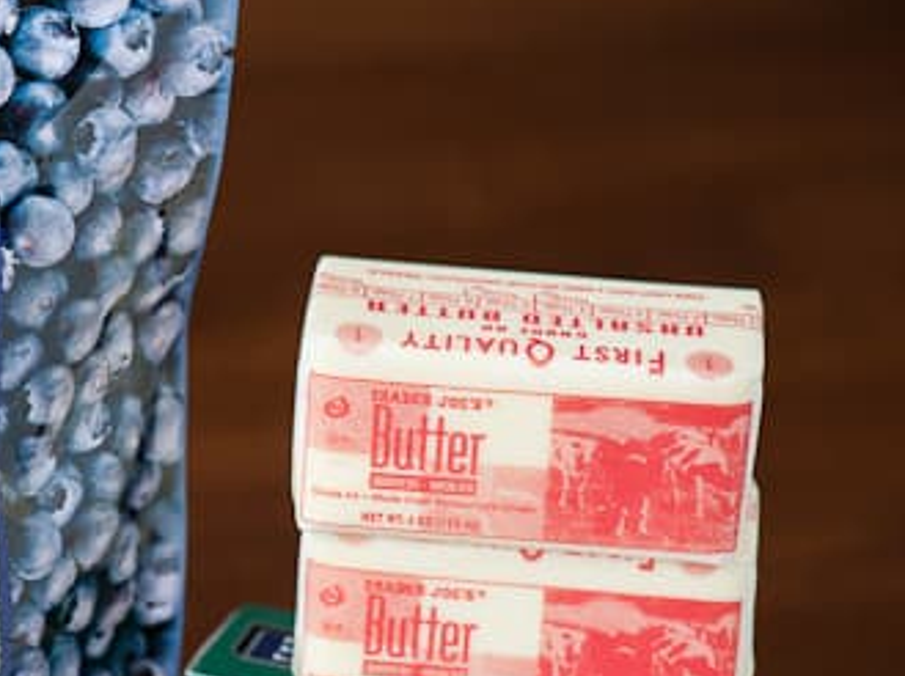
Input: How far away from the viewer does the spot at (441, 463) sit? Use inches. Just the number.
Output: 30.2
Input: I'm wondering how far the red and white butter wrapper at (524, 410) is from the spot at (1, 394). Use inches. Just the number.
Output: 3.8
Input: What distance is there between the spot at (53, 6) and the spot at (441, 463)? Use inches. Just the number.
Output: 4.3
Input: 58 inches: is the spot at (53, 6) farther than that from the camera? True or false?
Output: False
